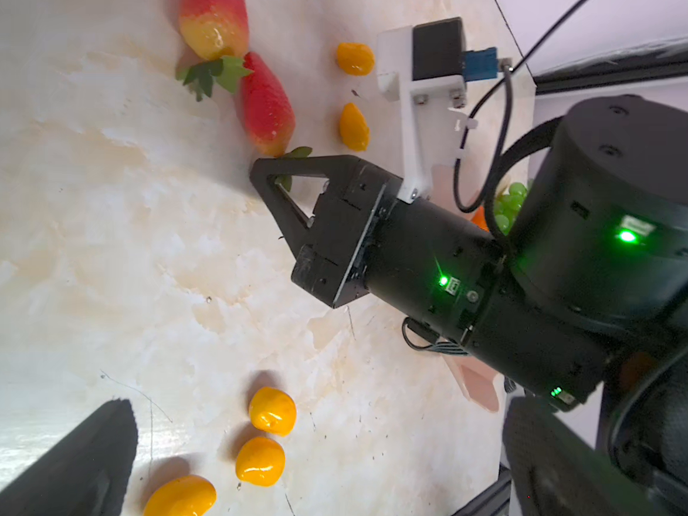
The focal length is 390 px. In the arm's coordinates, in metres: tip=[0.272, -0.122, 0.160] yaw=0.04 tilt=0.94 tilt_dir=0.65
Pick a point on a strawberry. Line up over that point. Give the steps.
Strawberry: pixel (265, 107)
Where the gripper would land: (91, 317)
Gap right in the image ≈ 0.085 m
Gap up in the image ≈ 0.107 m
Image right, in the arm's axes = (cos(yaw), sin(yaw)) = (cos(0.04), sin(0.04)) = (0.999, 0.040)
Image up, in the arm's axes = (-sin(yaw), cos(yaw)) = (-0.040, 0.999)
Move = gap right × image right + gap up × image up = 0.085 × (0.999, 0.040) + 0.107 × (-0.040, 0.999) = (0.081, 0.110) m
New position = tip + move = (0.272, -0.122) + (0.081, 0.110) = (0.353, -0.012) m
Distance to move = √(0.081² + 0.110²) = 0.137 m
Lined up before moving (within 0.02 m)? 0.137 ≥ 0.02, so no
